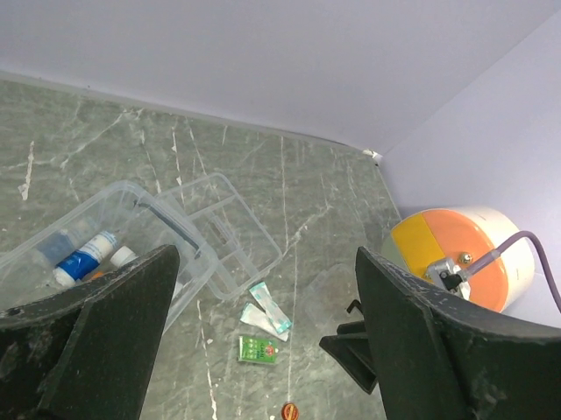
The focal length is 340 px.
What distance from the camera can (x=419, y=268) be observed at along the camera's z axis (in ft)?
2.165

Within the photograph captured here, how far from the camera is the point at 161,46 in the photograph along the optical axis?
592 millimetres

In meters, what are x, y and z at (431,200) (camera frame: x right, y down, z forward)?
(0.412, -0.031, 0.926)

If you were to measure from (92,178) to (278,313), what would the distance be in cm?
36.7

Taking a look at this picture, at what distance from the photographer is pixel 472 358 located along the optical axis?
65mm

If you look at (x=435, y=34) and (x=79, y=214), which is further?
(x=435, y=34)

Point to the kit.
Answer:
(97, 254)

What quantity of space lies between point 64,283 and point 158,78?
16.33 inches

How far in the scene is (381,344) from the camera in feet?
0.372

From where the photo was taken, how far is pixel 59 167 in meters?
0.515

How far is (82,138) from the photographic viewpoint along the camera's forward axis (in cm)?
56.1

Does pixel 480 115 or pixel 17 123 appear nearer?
pixel 17 123

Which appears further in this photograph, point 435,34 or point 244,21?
point 435,34

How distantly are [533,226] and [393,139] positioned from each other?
1.418 feet

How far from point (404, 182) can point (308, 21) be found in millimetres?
560

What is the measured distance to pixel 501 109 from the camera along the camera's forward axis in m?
0.789

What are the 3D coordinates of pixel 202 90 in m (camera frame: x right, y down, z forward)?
(-0.157, -0.249, 0.700)

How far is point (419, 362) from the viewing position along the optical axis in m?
0.086
